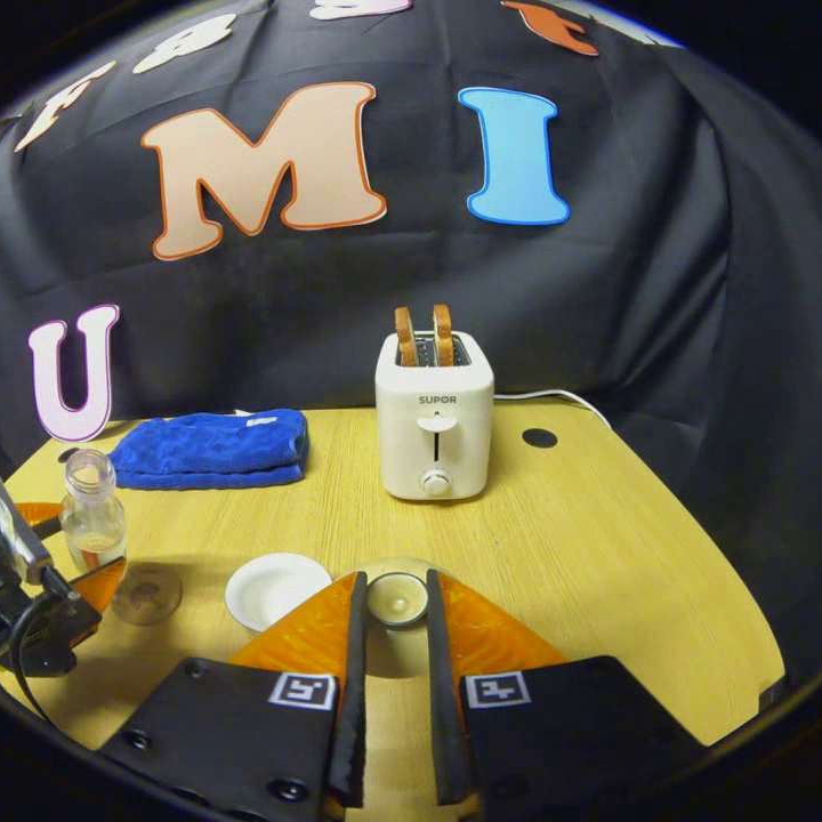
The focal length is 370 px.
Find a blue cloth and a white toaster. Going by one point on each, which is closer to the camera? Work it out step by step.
Blue cloth: pixel (196, 449), depth: about 50.7 cm
White toaster: pixel (435, 401), depth: about 35.3 cm
Depths: 35.3 < 50.7
Answer: white toaster
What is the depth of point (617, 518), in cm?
36.2
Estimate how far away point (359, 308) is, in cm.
57.2
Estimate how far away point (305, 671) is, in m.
0.073
